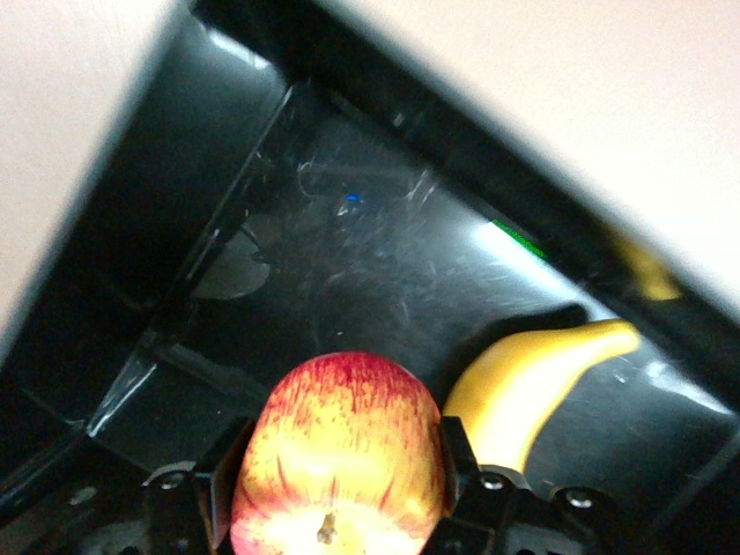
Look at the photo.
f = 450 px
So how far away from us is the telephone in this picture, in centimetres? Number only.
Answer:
No telephone visible.
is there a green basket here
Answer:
No.
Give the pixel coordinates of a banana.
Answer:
(520, 383)
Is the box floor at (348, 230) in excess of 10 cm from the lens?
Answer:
Yes.
